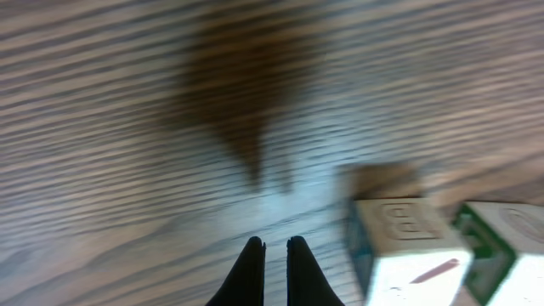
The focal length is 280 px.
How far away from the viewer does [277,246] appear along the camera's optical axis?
0.405 ft

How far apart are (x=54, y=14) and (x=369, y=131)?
104mm

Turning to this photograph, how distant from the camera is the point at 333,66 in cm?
8.7

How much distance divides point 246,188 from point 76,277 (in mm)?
97

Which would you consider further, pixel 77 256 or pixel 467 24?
pixel 77 256

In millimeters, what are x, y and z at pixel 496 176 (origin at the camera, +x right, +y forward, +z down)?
(89, 108, 9)

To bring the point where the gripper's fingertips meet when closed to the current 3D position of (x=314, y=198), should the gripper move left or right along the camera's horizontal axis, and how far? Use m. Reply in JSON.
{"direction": "right", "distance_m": 0.018}

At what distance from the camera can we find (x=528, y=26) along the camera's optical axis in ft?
0.27

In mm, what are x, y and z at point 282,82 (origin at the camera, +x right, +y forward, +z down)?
(3, 89, -23)

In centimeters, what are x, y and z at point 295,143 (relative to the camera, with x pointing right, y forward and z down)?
(0.8, 10.0, -0.4)

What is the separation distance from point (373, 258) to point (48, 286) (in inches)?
5.95

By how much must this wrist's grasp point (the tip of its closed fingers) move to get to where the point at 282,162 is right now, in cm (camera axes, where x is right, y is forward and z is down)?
(0.5, 0.8, -3.0)

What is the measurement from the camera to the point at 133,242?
12.0 centimetres

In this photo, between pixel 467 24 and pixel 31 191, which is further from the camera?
pixel 31 191

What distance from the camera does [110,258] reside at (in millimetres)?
125

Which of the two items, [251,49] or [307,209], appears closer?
[251,49]

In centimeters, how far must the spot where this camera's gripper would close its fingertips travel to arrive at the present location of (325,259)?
4.4

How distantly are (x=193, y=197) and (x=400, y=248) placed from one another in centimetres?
7.7

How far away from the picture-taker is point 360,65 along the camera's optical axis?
0.09m

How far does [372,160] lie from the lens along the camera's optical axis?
10.4cm

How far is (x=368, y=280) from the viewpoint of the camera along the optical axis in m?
0.09

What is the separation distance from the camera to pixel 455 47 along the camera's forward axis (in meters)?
0.09

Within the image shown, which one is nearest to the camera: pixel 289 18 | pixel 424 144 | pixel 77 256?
pixel 289 18

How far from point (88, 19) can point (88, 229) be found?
84 millimetres

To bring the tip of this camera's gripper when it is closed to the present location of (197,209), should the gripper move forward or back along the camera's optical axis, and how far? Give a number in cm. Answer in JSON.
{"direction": "forward", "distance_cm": 1.7}

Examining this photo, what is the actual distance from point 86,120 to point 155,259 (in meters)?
0.07

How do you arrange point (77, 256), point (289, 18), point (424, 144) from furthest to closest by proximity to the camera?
point (77, 256), point (424, 144), point (289, 18)
